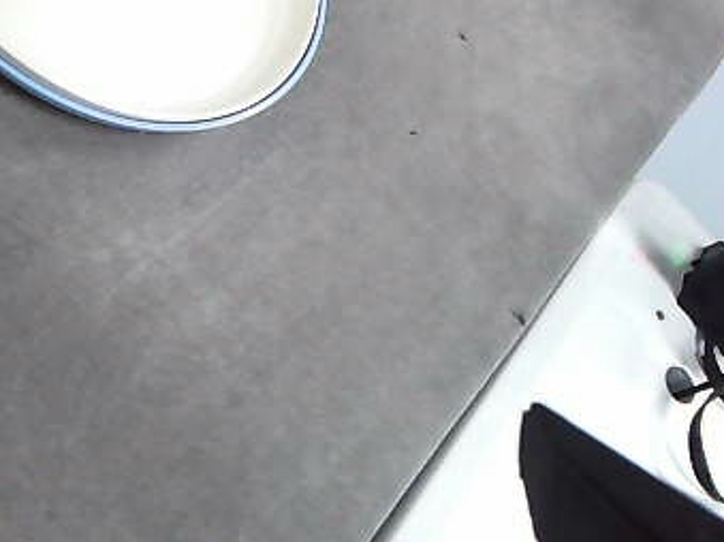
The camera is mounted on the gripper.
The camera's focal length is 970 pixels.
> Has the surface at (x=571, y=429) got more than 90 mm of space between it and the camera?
yep
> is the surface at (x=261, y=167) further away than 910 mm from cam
nope
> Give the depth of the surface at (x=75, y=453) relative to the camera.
349 mm
